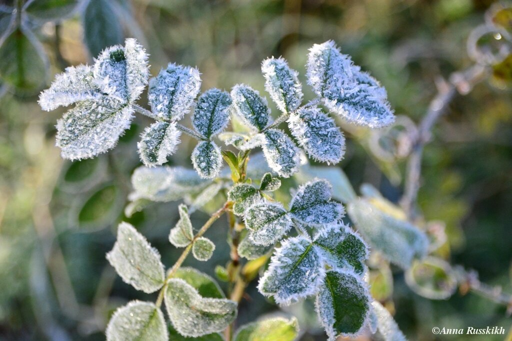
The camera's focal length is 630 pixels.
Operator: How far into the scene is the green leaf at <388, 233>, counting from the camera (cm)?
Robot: Looks like 21.3 centimeters.
